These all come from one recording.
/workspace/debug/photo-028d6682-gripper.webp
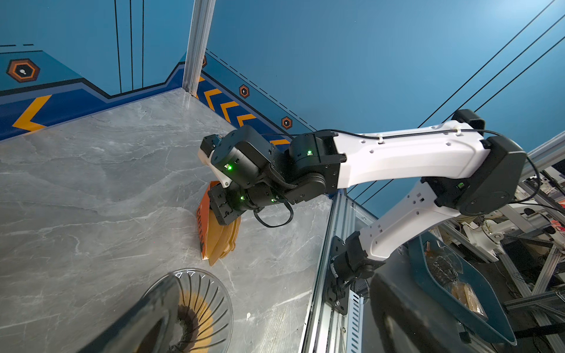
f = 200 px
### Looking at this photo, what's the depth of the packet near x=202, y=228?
43.4 centimetres

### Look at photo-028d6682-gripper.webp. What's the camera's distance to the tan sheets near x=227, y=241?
42.0 centimetres

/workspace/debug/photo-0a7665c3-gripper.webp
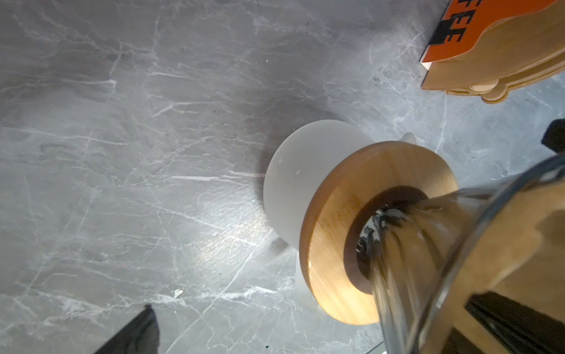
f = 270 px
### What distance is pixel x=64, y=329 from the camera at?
20.0 centimetres

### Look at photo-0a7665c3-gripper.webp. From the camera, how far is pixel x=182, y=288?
22.1 centimetres

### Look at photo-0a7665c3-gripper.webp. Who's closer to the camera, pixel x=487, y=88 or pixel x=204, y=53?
pixel x=204, y=53

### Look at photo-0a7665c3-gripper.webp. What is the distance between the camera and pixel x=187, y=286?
22.2 centimetres

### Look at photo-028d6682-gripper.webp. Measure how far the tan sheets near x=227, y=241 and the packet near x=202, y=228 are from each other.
6.4 centimetres

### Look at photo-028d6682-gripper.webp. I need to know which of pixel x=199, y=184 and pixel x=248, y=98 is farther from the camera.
pixel x=248, y=98

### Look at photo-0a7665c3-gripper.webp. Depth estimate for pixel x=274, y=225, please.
21.5 centimetres

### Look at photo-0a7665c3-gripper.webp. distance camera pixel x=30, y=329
19.2 centimetres

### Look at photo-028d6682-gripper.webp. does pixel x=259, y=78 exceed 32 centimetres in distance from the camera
yep

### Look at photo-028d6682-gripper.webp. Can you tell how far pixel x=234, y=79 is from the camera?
74.2 centimetres

